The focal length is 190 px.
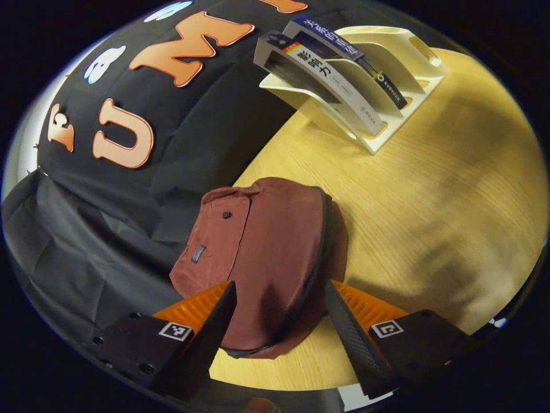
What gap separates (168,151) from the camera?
1.980 feet

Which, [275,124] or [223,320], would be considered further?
[275,124]

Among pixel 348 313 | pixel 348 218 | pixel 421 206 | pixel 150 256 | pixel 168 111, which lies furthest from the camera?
pixel 150 256

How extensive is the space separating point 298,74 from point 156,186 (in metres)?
0.769

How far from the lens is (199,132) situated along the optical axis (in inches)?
23.21

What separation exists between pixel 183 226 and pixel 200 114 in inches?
22.41

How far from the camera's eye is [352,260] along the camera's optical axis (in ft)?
0.646

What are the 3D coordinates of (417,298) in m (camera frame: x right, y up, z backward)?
(0.137, -0.099, -0.114)

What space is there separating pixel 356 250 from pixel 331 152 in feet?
0.754

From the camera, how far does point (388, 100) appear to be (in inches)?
7.53

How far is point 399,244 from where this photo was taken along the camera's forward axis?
0.531 ft

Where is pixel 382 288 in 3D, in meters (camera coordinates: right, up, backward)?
(0.113, -0.097, -0.150)

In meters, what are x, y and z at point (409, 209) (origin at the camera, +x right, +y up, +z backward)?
(0.155, -0.002, -0.170)

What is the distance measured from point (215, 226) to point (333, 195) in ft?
0.771

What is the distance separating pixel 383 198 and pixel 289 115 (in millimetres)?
611

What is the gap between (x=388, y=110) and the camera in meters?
0.220

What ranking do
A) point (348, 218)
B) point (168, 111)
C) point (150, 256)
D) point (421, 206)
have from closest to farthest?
point (421, 206) → point (348, 218) → point (168, 111) → point (150, 256)

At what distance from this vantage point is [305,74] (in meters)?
0.199

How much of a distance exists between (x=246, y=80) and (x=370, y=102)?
18.61 inches

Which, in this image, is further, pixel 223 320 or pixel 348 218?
pixel 348 218

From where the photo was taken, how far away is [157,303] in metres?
0.511

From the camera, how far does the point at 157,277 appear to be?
1.894 feet

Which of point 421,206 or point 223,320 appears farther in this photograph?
point 421,206
